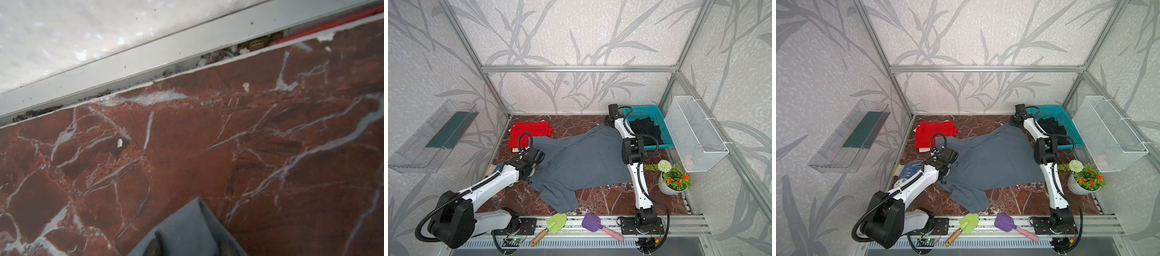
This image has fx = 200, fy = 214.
> how much to nudge the hand left or right for the metal strip @ (127, 58)
Measure in metres. Answer in JSON. Positive means right.
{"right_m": -0.045}
> Where does the metal strip @ (127, 58) lie vertically with respect to the gripper's line of approach, according to the wrist camera, in metres? Answer in JSON. Count up as positive.
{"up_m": 0.068}
> would 0.2 meters of forward travel leave the gripper short of the metal strip @ (127, 58)
Answer in JSON.
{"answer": false}
